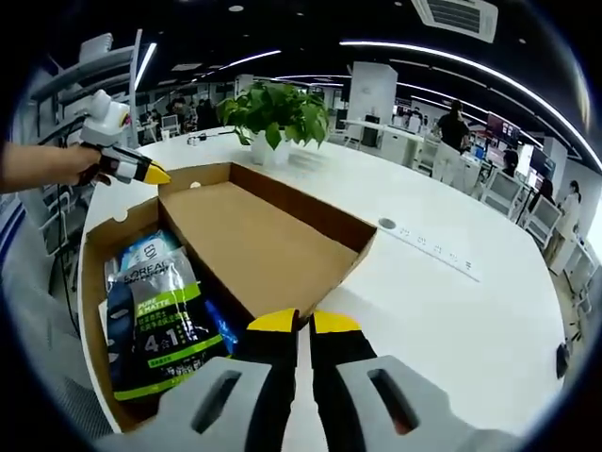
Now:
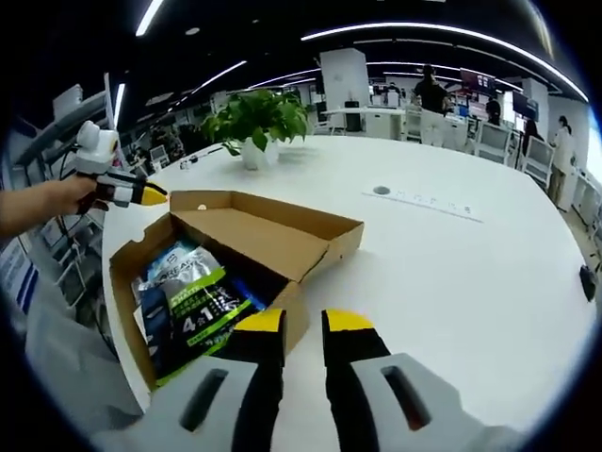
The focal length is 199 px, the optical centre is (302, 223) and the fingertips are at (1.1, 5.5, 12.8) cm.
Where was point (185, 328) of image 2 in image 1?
[147, 346]
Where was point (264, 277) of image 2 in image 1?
[238, 313]
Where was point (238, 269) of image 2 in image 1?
[213, 293]
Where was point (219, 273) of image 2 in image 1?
[193, 290]
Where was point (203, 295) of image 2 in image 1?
[171, 313]
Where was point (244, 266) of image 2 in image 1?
[219, 292]
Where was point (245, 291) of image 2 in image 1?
[218, 320]
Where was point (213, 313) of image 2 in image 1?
[179, 339]
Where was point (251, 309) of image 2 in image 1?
[220, 345]
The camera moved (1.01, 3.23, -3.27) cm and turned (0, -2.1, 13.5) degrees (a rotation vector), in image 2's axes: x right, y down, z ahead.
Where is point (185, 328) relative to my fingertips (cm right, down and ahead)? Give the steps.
Match in image 1: (147, 346)
Lens distortion: too large to triangulate
Depth by eye: about 13.8 cm
Right of the camera: about -10.6 cm
Down from the camera: about 9.5 cm
Offset = (right, down, depth) - fingertips = (-10.6, 9.5, 13.8) - (1.1, 5.5, 12.8) = (-11.7, 4.0, 1.0) cm
Between the fingers? no
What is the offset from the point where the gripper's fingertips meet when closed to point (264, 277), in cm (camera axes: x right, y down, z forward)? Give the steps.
Match in image 1: (238, 313)
Lens distortion: too large to triangulate
Depth by eye: about 17.7 cm
Right of the camera: about -3.6 cm
Down from the camera: about 5.1 cm
Offset = (right, down, depth) - fingertips = (-3.6, 5.1, 17.7) - (1.1, 5.5, 12.8) = (-4.7, -0.4, 4.9) cm
Between the fingers? no
